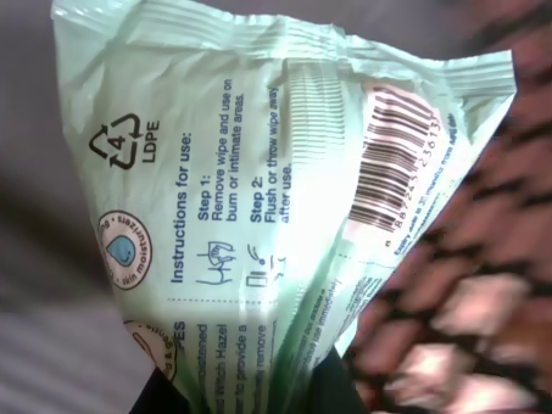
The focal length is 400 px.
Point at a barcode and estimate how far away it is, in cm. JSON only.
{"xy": [402, 115], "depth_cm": 8.6}
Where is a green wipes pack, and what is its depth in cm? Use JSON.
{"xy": [278, 141], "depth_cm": 7.9}
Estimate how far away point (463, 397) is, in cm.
14.4
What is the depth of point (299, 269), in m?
0.075
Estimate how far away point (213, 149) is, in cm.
7.7
